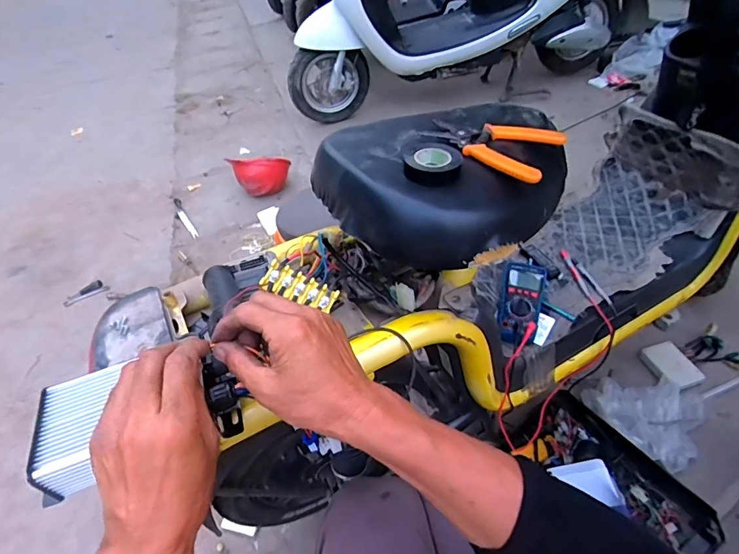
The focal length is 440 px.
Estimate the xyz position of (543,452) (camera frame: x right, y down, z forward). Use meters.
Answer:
(0.348, 0.351, 0.883)

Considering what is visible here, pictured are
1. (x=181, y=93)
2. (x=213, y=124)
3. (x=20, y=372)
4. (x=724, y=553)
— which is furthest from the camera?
(x=181, y=93)

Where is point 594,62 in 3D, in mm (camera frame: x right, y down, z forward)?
(895, -856, 1763)

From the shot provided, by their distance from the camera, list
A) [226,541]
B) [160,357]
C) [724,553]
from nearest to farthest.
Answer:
[160,357] < [724,553] < [226,541]

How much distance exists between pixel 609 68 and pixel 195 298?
184.8cm

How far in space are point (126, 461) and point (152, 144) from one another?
217.5 cm

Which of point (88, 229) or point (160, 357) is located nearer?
point (160, 357)

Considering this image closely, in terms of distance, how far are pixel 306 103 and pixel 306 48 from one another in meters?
0.230

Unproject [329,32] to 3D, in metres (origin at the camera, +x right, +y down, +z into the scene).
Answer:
(-0.158, -0.952, 1.699)

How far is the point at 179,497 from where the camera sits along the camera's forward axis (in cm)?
29.2

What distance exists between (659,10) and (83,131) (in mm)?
2663

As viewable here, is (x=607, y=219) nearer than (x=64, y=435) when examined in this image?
No

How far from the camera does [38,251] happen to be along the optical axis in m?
1.583

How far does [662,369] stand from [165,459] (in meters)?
1.102

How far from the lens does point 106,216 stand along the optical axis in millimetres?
1712

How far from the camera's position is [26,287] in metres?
1.461

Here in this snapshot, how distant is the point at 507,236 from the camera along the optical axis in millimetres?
454

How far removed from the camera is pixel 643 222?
0.899 meters

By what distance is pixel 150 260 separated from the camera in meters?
1.504

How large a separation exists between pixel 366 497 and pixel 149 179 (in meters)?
1.845

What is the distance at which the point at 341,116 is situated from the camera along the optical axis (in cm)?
199.7

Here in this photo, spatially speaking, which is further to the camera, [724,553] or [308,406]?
[724,553]

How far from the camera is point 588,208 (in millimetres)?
934
